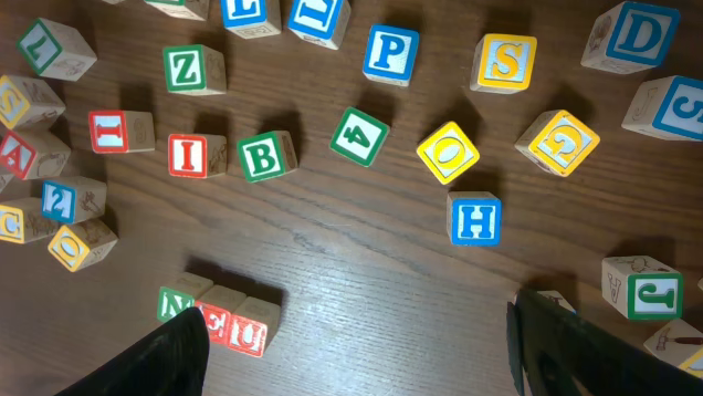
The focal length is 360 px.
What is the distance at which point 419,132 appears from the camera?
25.5 cm

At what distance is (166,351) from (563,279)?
0.265 meters

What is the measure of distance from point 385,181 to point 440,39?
4.11 inches

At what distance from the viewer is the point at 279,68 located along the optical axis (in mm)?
262

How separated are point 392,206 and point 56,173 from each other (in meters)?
0.287

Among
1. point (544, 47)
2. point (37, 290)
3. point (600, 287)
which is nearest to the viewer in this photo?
point (544, 47)

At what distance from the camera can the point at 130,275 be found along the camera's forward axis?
1.034 feet

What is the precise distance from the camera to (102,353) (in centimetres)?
33.6

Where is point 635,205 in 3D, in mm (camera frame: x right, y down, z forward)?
(192, 5, 242)

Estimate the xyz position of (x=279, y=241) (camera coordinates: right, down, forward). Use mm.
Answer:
(-58, 35, 287)

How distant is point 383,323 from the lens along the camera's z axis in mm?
286

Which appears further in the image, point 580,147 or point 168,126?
point 168,126

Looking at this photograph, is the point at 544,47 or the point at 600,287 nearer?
the point at 544,47

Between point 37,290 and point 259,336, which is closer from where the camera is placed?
point 259,336

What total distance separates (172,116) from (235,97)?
0.184 ft

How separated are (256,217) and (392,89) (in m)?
0.143

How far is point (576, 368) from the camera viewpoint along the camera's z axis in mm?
69

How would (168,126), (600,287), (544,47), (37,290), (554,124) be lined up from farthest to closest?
(37,290)
(168,126)
(600,287)
(544,47)
(554,124)

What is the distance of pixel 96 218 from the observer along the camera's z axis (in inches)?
12.08

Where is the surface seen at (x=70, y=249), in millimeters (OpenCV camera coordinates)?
(-226, 41, 283)

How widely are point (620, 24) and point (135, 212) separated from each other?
367mm

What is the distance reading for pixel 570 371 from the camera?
0.072 metres

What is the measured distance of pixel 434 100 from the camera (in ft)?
0.818
